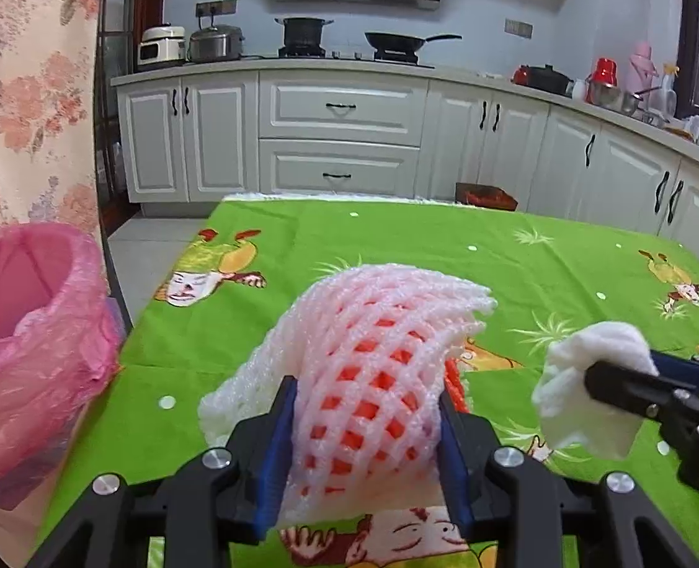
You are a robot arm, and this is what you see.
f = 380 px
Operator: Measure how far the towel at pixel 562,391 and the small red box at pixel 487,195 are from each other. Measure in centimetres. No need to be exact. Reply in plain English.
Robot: Close to 160 centimeters.
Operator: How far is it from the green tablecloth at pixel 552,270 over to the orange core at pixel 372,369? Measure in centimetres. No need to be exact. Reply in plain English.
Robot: 37 centimeters or so.
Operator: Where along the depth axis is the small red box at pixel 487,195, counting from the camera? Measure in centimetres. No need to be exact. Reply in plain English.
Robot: Close to 159 centimeters.
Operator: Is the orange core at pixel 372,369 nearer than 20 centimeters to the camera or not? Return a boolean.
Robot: true
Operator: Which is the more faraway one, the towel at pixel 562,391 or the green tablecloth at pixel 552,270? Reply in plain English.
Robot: The green tablecloth, by depth.
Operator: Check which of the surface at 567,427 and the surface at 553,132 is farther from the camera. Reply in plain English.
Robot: It's the surface at 553,132.
